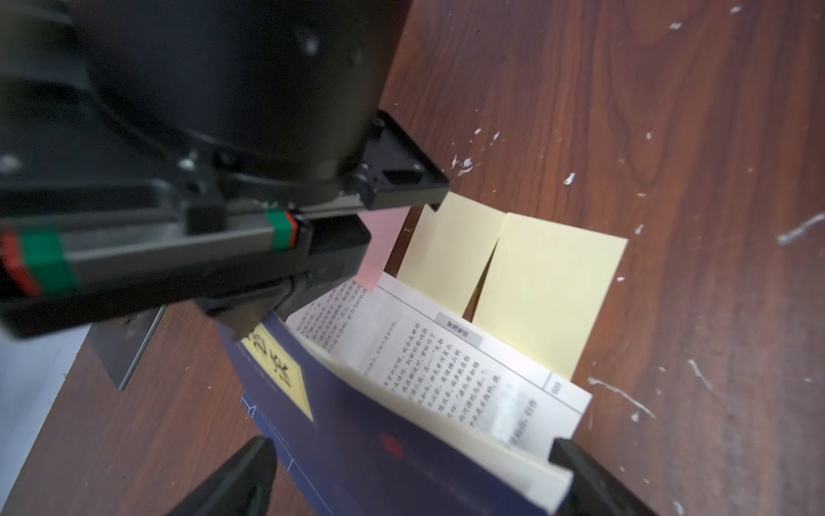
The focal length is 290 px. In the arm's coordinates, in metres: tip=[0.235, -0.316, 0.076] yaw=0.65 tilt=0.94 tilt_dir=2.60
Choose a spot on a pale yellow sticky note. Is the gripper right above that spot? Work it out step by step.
Pale yellow sticky note: at (554, 264)
Spot straight below the gripper: (469, 421)
Error right in the image ≈ 0.052 m
Error up in the image ≈ 0.071 m
Image right, in the arm's axes = (cos(yaw), sin(yaw)) = (cos(0.65), sin(0.65)) = (0.796, 0.605)
Image up, in the arm's axes = (-sin(yaw), cos(yaw)) = (-0.605, 0.796)
Move = error right × image right + error up × image up = 0.052 × (0.796, 0.605) + 0.071 × (-0.605, 0.796) = (-0.002, 0.088) m
Target = tip + move = (0.235, -0.316) + (-0.002, 0.088) = (0.233, -0.228) m
Distance to move = √((-0.002)² + 0.088²) = 0.088 m
Lined up (within 0.02 m)? 0.088 ≥ 0.02, so no
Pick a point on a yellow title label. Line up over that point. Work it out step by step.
Yellow title label: at (282, 368)
Spot straight below the gripper: (469, 421)
Error right in the image ≈ -0.047 m
Error up in the image ≈ 0.021 m
Image right, in the arm's axes = (cos(yaw), sin(yaw)) = (cos(0.65), sin(0.65)) = (0.796, 0.605)
Image up, in the arm's axes = (-sin(yaw), cos(yaw)) = (-0.605, 0.796)
Move = error right × image right + error up × image up = -0.047 × (0.796, 0.605) + 0.021 × (-0.605, 0.796) = (-0.050, -0.012) m
Target = tip + move = (0.235, -0.316) + (-0.050, -0.012) = (0.185, -0.328) m
Distance to move = √((-0.050)² + (-0.012)²) = 0.051 m
Lined up before the move (within 0.02 m)? 0.051 ≥ 0.02, so no
